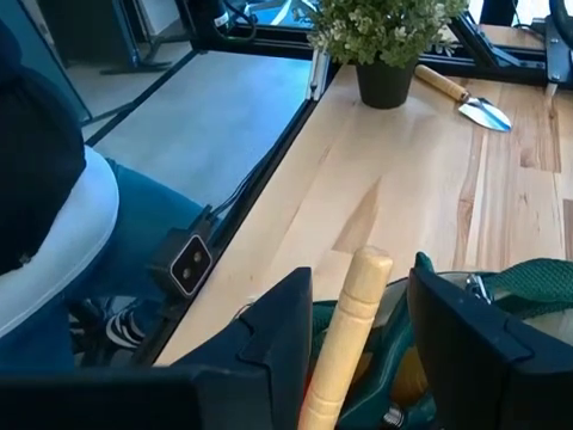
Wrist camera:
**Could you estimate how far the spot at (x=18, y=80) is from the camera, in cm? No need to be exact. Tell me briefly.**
From where the picture was taken, the spot at (x=18, y=80) is about 50 centimeters away.

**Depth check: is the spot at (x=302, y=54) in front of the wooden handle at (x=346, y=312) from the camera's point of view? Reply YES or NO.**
NO

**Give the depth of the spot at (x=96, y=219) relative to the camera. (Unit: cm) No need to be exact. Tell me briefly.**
Relative to the camera, the spot at (x=96, y=219) sits at a depth of 62 centimeters.

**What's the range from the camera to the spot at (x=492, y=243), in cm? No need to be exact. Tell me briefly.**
The depth of the spot at (x=492, y=243) is 35 centimeters.

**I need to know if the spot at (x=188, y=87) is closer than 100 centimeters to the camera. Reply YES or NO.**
NO

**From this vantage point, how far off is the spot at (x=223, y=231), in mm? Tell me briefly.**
From the lens, the spot at (x=223, y=231) is about 406 millimeters away.

